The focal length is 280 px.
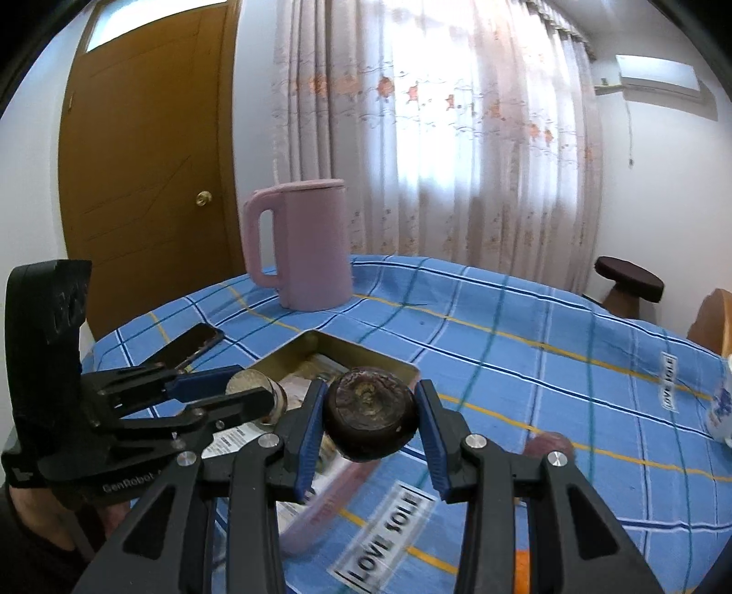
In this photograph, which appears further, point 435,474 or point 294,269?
point 294,269

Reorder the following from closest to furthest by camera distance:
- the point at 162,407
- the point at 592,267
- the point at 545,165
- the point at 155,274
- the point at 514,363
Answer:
the point at 162,407
the point at 514,363
the point at 155,274
the point at 545,165
the point at 592,267

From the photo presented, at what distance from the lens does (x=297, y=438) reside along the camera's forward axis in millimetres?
80

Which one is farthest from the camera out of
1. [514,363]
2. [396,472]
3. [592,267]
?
[592,267]

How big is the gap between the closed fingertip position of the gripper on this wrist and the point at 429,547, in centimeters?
13.5

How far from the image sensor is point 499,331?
0.38 m

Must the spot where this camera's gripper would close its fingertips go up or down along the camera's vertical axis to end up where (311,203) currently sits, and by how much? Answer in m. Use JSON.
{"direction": "up", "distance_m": 0.207}

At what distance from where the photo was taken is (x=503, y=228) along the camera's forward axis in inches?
53.42

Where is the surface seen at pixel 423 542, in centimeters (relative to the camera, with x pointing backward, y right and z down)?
(-14.8, 3.9, 16.2)

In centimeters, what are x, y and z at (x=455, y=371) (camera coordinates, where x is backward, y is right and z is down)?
(-32.0, 10.4, 6.8)

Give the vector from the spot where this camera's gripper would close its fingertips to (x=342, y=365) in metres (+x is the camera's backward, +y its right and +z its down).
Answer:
(-0.196, -0.032, 0.023)

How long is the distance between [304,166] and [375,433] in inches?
39.62

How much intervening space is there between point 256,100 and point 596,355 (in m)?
1.21

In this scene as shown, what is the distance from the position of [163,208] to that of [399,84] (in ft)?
3.49

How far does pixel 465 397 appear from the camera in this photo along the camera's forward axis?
280 millimetres

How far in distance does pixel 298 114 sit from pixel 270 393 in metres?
1.01

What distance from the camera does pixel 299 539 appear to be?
137mm

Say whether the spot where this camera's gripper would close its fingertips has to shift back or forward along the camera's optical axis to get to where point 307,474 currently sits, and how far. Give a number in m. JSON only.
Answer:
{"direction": "back", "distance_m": 0.054}

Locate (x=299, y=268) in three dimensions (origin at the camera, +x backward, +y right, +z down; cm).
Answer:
(-44.6, -11.3, -7.5)

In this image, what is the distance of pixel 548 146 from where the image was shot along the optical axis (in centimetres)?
126.9

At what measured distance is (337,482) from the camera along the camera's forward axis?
161 mm

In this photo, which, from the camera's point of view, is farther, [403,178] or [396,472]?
[403,178]

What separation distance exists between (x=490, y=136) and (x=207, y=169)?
128.8cm

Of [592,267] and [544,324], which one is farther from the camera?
[592,267]

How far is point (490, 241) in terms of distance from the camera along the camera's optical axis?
4.356ft

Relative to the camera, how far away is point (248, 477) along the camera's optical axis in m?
0.06

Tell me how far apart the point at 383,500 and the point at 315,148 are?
1.03 m
